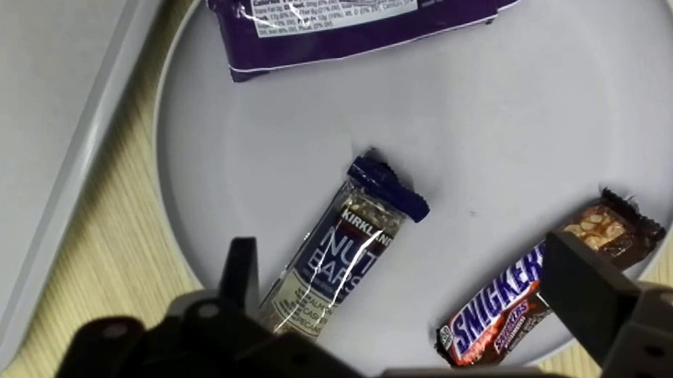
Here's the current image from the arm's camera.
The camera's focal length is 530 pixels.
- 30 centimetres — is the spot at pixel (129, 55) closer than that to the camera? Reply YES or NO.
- YES
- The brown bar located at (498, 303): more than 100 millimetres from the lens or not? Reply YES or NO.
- YES
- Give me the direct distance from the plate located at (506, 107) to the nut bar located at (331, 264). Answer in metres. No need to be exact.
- around 0.12 metres
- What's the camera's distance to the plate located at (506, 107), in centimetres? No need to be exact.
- around 27 centimetres
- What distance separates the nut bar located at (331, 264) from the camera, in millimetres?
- around 270 millimetres
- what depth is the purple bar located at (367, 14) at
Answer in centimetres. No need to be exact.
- around 23 centimetres
